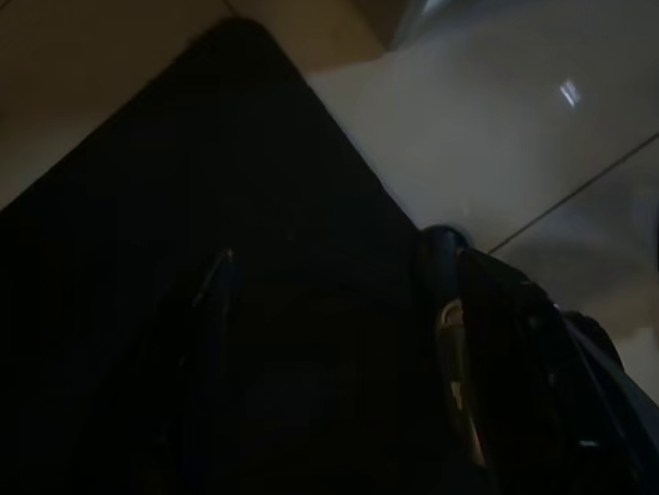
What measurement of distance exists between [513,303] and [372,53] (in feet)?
1.844

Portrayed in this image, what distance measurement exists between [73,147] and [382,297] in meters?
0.416

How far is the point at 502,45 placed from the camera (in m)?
0.590

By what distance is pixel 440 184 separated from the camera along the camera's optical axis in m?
0.629

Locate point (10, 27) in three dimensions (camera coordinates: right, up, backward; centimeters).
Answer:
(-38.6, 26.6, -64.2)

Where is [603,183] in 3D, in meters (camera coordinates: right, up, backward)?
(0.300, 0.070, -0.614)

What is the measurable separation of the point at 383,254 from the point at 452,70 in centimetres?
21.7

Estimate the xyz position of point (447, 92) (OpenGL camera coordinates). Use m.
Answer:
(0.129, 0.169, -0.606)

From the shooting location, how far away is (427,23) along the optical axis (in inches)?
23.16

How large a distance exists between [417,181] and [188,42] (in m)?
0.303

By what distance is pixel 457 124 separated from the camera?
61.3 centimetres

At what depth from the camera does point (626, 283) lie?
0.635 m

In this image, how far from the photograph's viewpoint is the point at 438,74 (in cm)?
60.3

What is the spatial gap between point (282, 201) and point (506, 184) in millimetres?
252

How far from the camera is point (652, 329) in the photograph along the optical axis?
64.6 cm

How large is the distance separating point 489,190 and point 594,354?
0.575 meters

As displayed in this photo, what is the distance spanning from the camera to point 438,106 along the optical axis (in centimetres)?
61.1

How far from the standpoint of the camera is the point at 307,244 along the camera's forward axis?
2.126 feet
